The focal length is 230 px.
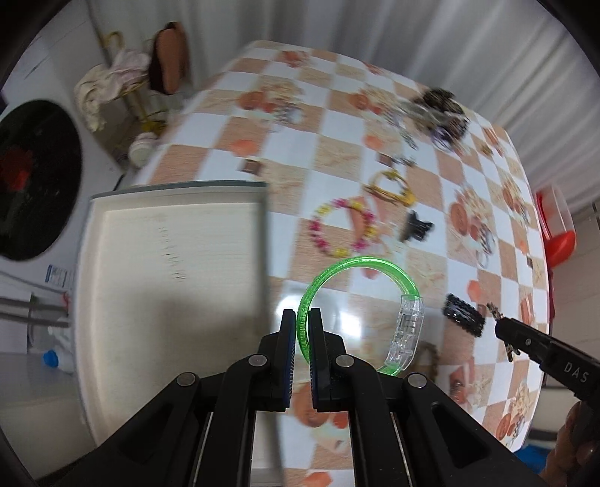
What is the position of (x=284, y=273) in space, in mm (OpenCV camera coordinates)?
(-18, 17, 220)

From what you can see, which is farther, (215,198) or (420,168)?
(420,168)

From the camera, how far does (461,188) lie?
0.293 metres

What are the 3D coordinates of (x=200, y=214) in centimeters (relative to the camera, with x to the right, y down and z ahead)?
(-10.4, -4.3, 21.8)

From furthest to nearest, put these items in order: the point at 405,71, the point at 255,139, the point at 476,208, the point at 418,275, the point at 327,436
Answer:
the point at 405,71, the point at 476,208, the point at 255,139, the point at 418,275, the point at 327,436

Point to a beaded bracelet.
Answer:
(343, 229)

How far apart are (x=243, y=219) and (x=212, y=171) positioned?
0.076 metres

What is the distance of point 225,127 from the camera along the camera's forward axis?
0.259 meters

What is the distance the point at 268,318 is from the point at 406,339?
119mm

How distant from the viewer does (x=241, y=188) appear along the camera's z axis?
0.207 meters

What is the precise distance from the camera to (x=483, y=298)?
0.801 feet

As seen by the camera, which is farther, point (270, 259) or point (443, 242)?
point (443, 242)

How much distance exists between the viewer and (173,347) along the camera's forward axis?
17.8 centimetres

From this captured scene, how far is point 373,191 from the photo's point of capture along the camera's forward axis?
262mm

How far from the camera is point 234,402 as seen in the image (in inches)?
2.20

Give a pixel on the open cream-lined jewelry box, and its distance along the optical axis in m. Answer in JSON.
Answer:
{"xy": [169, 270], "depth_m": 0.197}

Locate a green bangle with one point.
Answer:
[360, 262]

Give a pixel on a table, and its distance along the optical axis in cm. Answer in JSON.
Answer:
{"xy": [338, 157], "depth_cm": 26.9}

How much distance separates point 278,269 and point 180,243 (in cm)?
10.2

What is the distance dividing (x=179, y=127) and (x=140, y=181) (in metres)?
0.095

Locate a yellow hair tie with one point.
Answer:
[390, 187]

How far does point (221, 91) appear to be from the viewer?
0.280m
